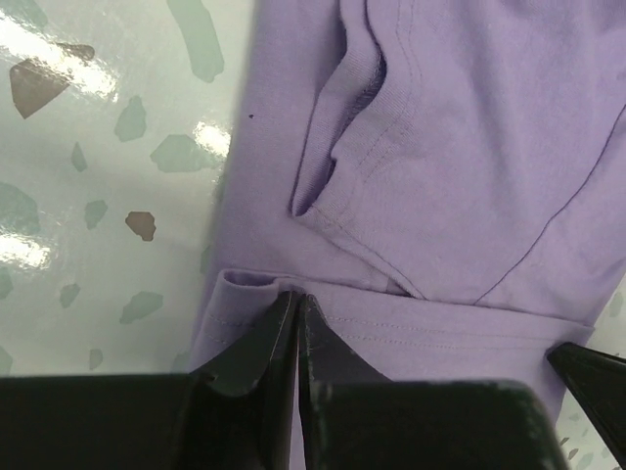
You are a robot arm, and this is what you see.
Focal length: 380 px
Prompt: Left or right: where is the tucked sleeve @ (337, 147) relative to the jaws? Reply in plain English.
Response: The side of the gripper that the tucked sleeve @ (337, 147) is on is the right.

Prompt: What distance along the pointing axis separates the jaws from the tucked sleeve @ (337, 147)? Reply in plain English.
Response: Projected onto the approach axis, the distance from the fingertips to the tucked sleeve @ (337, 147) comes to 4.0 centimeters.

